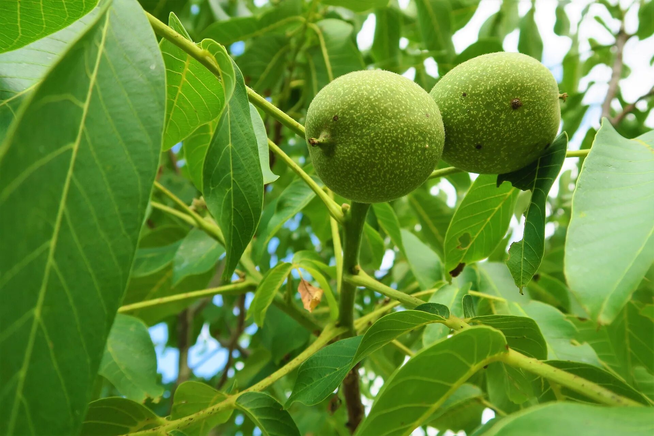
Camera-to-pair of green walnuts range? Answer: About 0.249 meters.
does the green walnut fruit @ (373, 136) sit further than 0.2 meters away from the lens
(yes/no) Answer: Yes.
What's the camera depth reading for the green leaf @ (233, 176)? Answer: About 0.231 meters.
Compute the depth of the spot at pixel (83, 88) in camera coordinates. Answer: About 0.196 meters.
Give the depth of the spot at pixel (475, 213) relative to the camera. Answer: About 0.304 meters.
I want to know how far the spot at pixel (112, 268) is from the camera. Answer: About 0.191 meters.
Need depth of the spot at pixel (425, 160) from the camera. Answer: About 0.250 meters.
